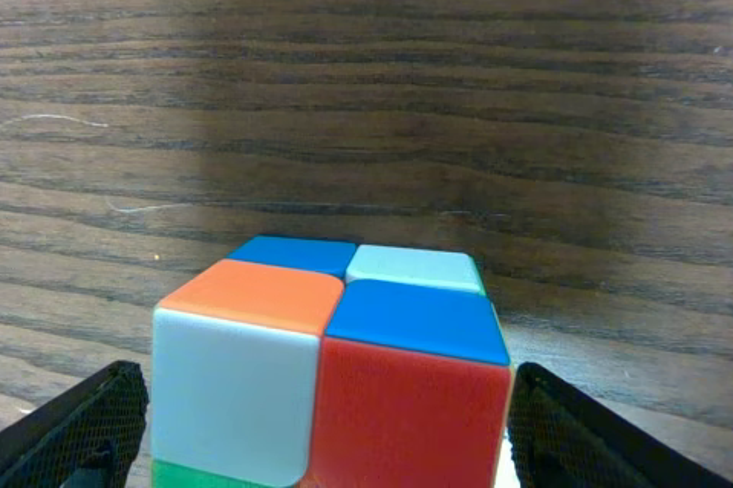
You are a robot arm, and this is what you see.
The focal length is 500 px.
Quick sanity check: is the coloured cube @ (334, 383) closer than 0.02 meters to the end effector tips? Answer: nope
